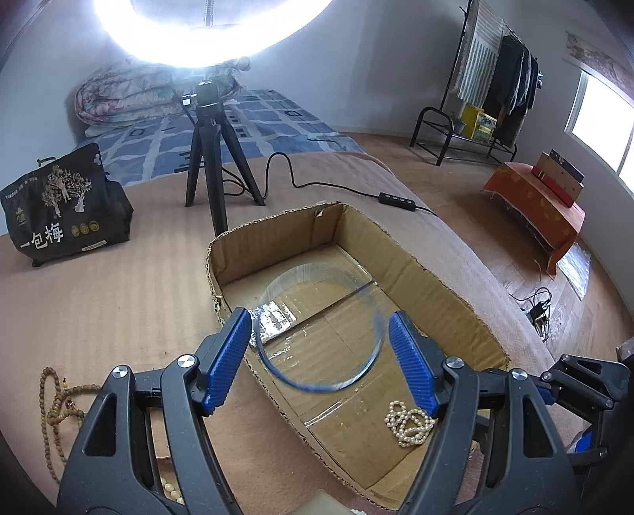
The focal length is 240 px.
<question>depth check: the surface at (x=111, y=255) vs the surface at (x=406, y=240), which is farther
Use a full sentence.</question>
<answer>As for the surface at (x=111, y=255) and the surface at (x=406, y=240), the farther away is the surface at (x=406, y=240).</answer>
<question>Please determine how far apart the surface at (x=406, y=240) and the surface at (x=212, y=196) are. (in centimetres) Use a full sentence.</question>
<answer>The surface at (x=406, y=240) and the surface at (x=212, y=196) are 27 centimeters apart.</answer>
<question>Which is nearer in depth, the surface at (x=402, y=308) or the surface at (x=396, y=159)? Use a full sentence.</question>
<answer>When the surface at (x=402, y=308) and the surface at (x=396, y=159) are compared by distance to the camera, the closer is the surface at (x=402, y=308).</answer>
<question>Is the surface at (x=302, y=39) nearer the camera than the surface at (x=370, y=100), or is it the reverse? Use a full sentence.</question>
<answer>Between the surface at (x=302, y=39) and the surface at (x=370, y=100), the lens is nearest to the surface at (x=302, y=39).</answer>
